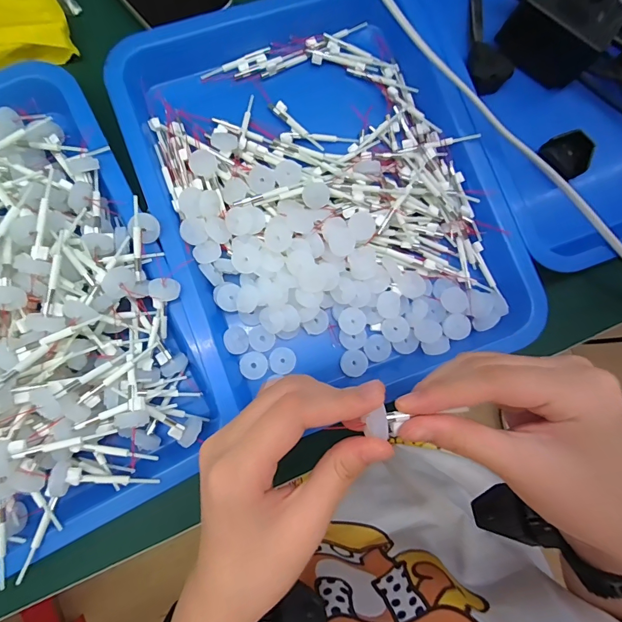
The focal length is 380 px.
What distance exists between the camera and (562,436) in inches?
6.85

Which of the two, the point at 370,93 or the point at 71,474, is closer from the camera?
the point at 71,474

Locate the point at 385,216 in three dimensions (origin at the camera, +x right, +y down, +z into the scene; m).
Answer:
(0.057, -0.073, 0.298)

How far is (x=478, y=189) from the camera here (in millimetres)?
311

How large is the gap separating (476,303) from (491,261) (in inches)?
1.52

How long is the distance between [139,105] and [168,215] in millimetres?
96

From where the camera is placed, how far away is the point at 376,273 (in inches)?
11.81

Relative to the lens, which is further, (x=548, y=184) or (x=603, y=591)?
(x=548, y=184)

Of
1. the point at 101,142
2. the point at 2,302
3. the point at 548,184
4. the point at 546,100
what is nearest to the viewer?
the point at 2,302

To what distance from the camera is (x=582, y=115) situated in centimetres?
36.1

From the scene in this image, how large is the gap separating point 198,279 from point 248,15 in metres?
0.23

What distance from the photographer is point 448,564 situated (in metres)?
0.34

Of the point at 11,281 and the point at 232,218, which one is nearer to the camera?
the point at 11,281

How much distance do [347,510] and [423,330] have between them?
0.23 metres

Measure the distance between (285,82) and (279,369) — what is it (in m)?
0.24

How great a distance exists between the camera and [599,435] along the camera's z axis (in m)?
0.17

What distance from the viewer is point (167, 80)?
1.012 ft

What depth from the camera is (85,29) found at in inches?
12.47

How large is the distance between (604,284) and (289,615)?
1.155 feet

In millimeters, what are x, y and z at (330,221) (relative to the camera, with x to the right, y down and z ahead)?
(14, -68, 292)

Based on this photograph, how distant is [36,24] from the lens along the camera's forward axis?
0.29m

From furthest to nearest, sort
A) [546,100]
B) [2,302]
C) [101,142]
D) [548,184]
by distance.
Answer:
[546,100] → [548,184] → [101,142] → [2,302]

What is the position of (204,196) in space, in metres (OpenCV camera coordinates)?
(-0.080, -0.086, 0.281)
